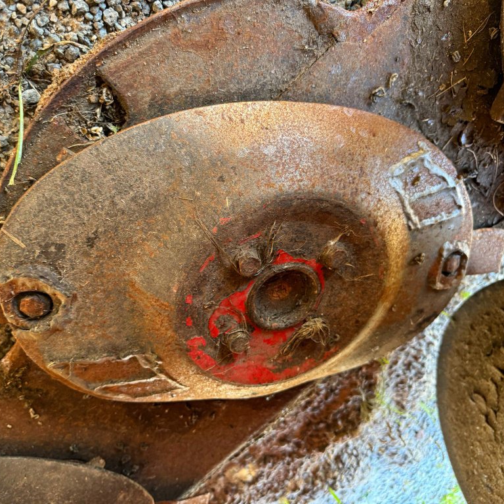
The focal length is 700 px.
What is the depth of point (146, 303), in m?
0.567
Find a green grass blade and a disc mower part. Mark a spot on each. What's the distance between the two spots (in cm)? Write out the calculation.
Green grass blade: at (20, 133), depth ≈ 56.7 cm
Disc mower part: at (195, 236), depth ≈ 55.4 cm
Difference across the image ≈ 16.5 cm
Depth difference = 56.7 − 55.4 = 1.3 cm
Straight-line distance = √(difference across the image² + depth difference²) = √(16.5² + 1.3²) = 16.6 cm
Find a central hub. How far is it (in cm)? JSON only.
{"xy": [283, 296], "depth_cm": 62.4}
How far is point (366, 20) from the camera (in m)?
0.612
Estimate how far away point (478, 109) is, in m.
0.679
